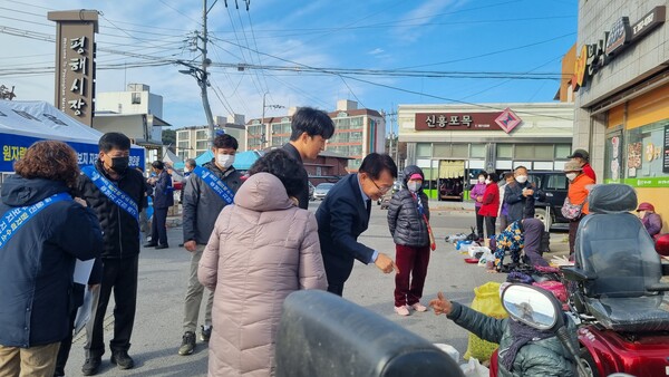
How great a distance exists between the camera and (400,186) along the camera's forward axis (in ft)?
18.7

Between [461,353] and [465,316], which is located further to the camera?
[461,353]

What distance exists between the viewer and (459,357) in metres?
3.73

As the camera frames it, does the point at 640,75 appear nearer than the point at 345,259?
No

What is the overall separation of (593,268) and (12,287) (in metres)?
3.78

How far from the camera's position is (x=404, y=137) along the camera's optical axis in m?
25.1

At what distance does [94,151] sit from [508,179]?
8.33 m

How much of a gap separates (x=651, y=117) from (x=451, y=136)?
16.1 m

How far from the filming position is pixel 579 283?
3324mm

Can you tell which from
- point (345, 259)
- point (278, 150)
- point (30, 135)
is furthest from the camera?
point (30, 135)

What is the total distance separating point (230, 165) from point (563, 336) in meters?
3.31

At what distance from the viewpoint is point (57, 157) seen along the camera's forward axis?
8.09ft

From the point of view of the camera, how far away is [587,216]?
3.50 meters

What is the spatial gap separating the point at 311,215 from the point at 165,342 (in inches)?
116

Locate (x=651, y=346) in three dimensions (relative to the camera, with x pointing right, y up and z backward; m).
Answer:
(1.89, -0.94, -2.61)

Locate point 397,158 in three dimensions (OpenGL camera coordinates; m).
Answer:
(6.11, 2.86, -42.62)

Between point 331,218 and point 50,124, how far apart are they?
748 cm

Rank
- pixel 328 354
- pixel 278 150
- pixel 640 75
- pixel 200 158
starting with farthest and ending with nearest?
pixel 200 158, pixel 640 75, pixel 278 150, pixel 328 354

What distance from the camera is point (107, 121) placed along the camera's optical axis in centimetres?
1836

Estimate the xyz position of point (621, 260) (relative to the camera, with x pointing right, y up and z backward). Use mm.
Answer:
(2171, -544, -3324)

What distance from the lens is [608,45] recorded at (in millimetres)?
9602

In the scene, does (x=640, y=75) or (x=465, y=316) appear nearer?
(x=465, y=316)

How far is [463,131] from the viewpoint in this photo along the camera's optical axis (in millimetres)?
24875
